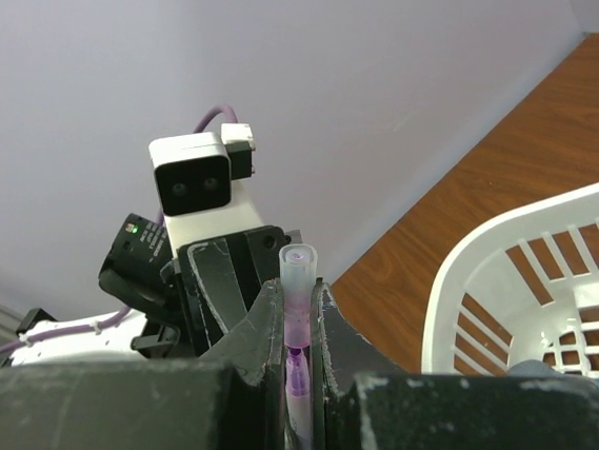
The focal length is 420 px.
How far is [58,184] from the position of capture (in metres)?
0.630

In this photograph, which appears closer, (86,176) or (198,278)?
(198,278)

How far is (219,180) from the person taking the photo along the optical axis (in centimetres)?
23.8

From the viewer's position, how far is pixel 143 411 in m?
0.032

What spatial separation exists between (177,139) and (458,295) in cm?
30.4

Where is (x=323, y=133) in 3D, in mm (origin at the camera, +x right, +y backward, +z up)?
(41, -703, 154)

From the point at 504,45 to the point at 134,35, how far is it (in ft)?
1.980

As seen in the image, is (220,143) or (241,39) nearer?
(220,143)

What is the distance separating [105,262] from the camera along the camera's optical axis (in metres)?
0.303

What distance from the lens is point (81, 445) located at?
0.030 m

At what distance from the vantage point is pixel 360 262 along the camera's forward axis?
0.766 meters

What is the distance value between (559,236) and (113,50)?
611mm

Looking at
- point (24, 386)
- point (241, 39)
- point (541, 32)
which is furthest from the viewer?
point (541, 32)

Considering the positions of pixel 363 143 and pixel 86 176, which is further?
pixel 363 143

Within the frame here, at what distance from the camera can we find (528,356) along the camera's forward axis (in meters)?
0.441

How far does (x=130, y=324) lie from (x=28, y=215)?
37.5cm

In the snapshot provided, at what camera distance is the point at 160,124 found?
0.634m

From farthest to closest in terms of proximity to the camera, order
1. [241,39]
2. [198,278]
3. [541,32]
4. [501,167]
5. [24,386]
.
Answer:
[541,32] → [501,167] → [241,39] → [198,278] → [24,386]

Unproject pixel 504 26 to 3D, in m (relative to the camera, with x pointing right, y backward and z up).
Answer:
(0.349, -0.707, 0.337)

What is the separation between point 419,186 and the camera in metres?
0.774

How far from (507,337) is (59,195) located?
651 mm

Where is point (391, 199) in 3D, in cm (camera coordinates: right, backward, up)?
(17.3, -78.4, 4.7)

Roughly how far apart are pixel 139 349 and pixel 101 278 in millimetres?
87
